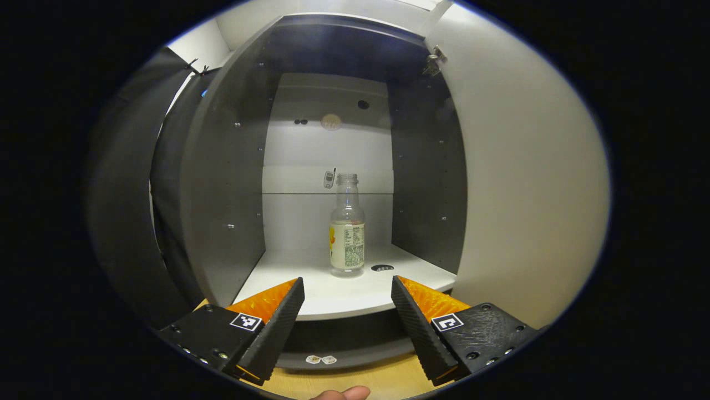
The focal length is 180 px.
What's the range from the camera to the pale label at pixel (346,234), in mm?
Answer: 274 mm
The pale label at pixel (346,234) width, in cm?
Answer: 5.7 cm
